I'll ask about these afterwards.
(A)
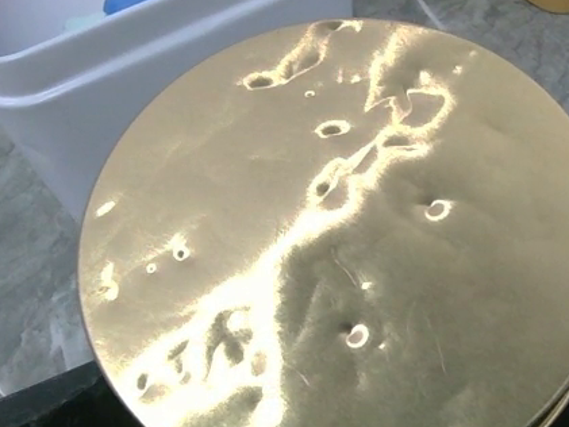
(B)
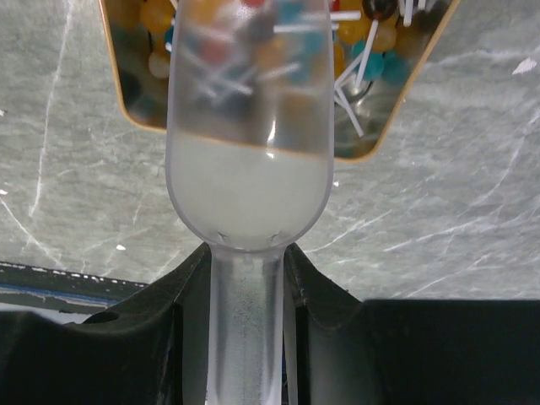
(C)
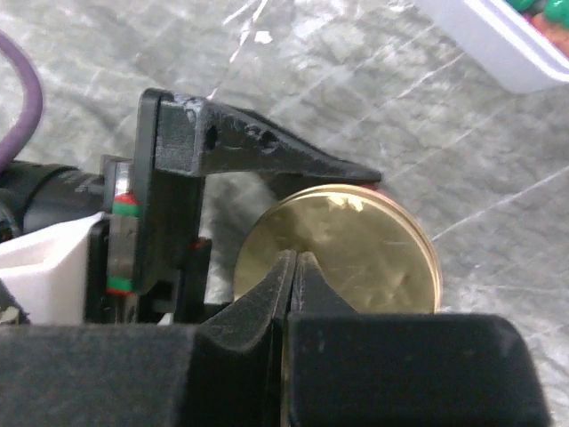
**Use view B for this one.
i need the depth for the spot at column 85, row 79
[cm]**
20 cm

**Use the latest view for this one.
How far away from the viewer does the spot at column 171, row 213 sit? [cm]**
13 cm

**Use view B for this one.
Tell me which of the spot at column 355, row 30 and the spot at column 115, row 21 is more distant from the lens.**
The spot at column 355, row 30

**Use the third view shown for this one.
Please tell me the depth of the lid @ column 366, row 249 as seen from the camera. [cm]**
14 cm

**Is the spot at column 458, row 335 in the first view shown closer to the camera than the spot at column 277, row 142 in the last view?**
Yes

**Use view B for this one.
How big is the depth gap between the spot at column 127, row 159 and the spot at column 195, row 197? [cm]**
13 cm

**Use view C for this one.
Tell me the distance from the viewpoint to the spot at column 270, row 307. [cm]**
9 cm

